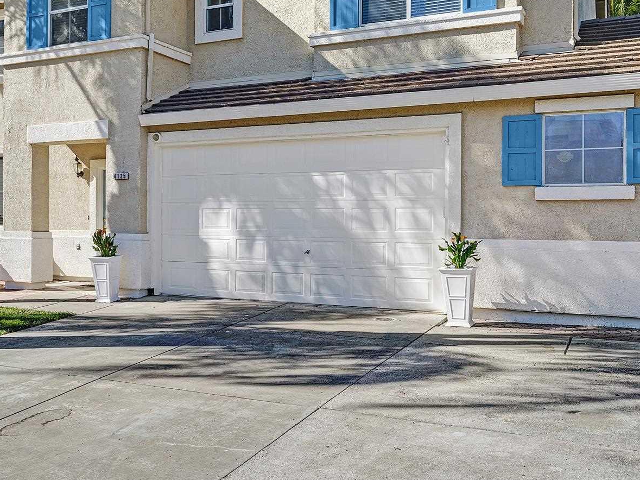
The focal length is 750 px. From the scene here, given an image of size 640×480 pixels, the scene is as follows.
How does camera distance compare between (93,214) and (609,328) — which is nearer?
(609,328)

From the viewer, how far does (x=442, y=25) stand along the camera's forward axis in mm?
11923

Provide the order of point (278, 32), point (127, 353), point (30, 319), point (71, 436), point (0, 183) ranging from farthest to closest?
point (0, 183) → point (278, 32) → point (30, 319) → point (127, 353) → point (71, 436)

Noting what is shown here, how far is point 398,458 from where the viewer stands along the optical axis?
5.18 metres

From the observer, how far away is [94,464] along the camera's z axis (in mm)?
4872

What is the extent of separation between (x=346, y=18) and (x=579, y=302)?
224 inches

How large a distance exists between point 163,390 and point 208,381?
489 millimetres

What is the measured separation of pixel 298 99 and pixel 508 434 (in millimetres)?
7178

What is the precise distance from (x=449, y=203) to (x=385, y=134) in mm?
1424

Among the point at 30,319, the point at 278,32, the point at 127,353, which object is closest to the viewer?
the point at 127,353

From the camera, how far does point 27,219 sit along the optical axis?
13.7 meters

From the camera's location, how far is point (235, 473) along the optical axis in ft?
15.8

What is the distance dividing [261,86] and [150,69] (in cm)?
201

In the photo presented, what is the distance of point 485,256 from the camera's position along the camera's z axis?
11.2 metres

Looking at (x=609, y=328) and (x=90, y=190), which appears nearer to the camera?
(x=609, y=328)

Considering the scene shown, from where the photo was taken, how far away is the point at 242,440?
17.8 ft

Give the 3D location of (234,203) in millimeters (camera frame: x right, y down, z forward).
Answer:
(-1455, -612, 12568)

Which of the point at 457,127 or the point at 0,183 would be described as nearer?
the point at 457,127

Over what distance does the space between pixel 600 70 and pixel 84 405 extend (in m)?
7.97

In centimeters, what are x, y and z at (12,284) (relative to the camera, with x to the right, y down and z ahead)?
(-602, 88, 1394)

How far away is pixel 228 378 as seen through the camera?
282 inches

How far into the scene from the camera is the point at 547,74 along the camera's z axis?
424 inches

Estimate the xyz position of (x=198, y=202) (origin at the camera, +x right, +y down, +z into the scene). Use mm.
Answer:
(-2119, -656, 12806)
